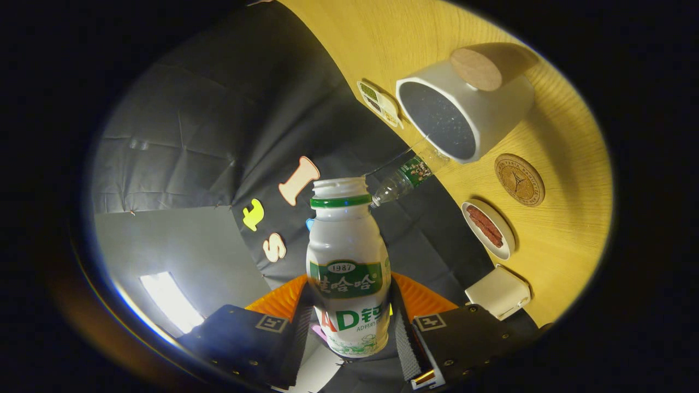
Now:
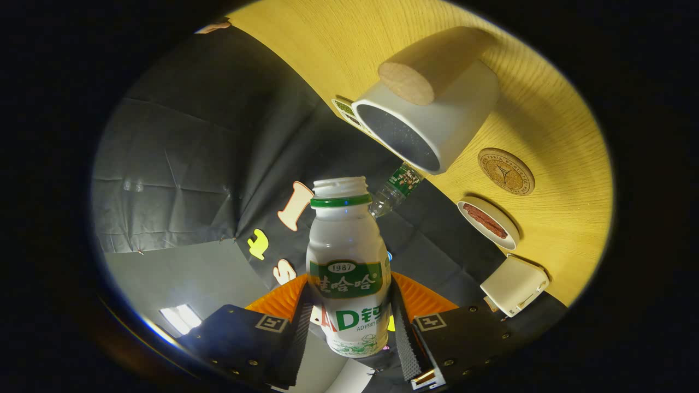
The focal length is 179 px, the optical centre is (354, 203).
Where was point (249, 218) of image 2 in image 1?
[249, 187]
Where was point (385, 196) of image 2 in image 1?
[393, 183]
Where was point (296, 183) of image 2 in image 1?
[302, 158]
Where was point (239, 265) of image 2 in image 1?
[230, 234]
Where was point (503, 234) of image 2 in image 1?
[499, 243]
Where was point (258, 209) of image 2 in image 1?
[259, 179]
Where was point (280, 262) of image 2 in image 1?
[272, 235]
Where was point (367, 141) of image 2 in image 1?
[381, 128]
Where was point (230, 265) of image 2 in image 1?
[221, 233]
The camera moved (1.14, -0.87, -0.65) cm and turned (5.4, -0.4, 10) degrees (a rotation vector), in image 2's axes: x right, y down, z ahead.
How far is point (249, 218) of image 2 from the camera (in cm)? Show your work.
Same point in image 1: (249, 187)
Lens distortion: too large to triangulate
Depth ≈ 106.8 cm
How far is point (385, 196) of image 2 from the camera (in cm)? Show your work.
Same point in image 1: (393, 183)
Lens distortion: small
With the camera's turn undone = (393, 183) rotated by (-5.4, 0.4, -10) degrees = (391, 193)
Shift in x = 391 − 385 = 6 px, too small to triangulate
Depth ≈ 35.2 cm
